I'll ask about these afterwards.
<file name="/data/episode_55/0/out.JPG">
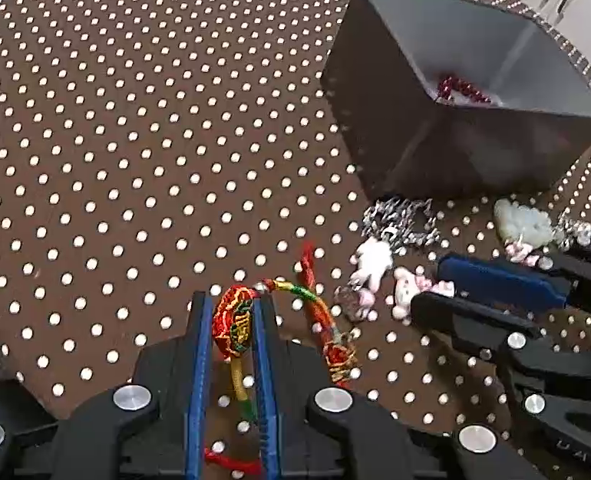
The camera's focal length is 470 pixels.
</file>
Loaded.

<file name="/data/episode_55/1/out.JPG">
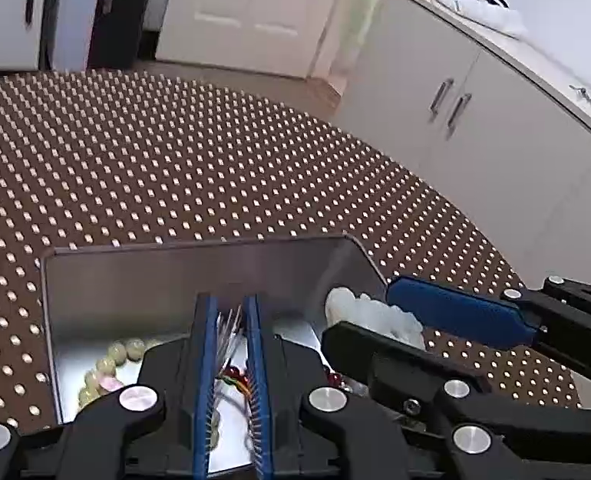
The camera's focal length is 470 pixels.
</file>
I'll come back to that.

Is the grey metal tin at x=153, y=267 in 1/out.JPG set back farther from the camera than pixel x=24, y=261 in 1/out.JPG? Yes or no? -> No
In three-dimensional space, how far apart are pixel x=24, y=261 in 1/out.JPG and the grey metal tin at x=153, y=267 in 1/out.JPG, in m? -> 0.097 m
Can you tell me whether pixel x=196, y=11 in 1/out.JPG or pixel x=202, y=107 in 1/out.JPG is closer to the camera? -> Pixel x=202, y=107 in 1/out.JPG
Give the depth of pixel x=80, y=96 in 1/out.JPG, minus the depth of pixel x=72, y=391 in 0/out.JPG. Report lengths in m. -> 0.214 m
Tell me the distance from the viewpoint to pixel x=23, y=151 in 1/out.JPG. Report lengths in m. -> 0.287 m
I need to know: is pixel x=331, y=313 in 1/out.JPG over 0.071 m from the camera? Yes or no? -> Yes
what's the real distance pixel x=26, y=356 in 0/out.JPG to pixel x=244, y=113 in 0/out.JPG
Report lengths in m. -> 0.157 m
